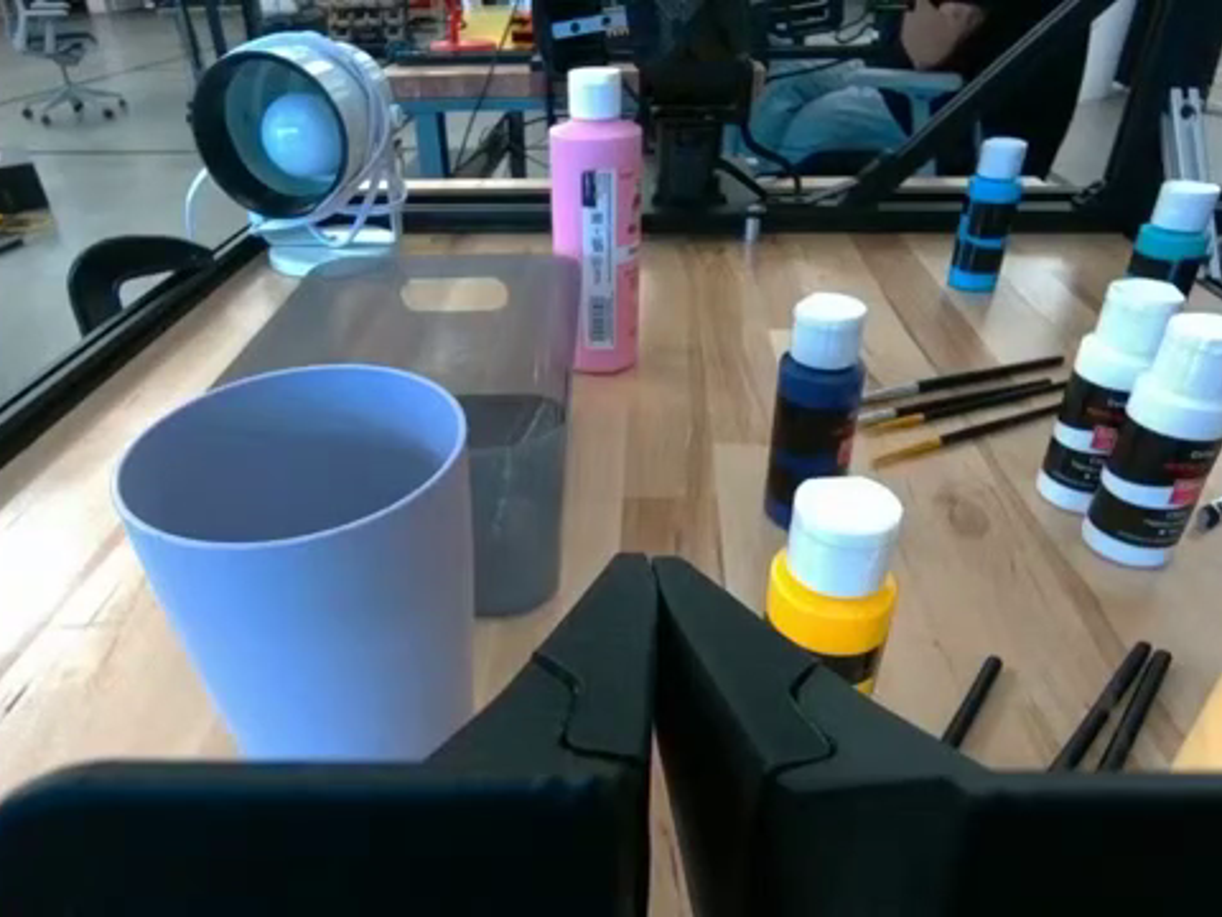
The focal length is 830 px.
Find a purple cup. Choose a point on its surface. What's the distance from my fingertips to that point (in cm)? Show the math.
Where the fingertips would meet: pixel (654, 609), depth: about 11.0 cm
Purple cup: pixel (306, 574), depth: about 16.1 cm
Ahead = object depth - fingertip depth = 16.1 - 11.0 = 5.1 cm
Right of the fingertips: about -6.3 cm
Down from the fingertips: about 0.2 cm
Distance = sqrt(ahead^2 + right^2 + down^2) = sqrt(5.1^2 + (-6.3)^2 + 0.2^2) = 8.1 cm
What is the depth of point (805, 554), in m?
0.210
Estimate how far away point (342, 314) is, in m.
0.396
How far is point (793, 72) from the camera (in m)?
1.976
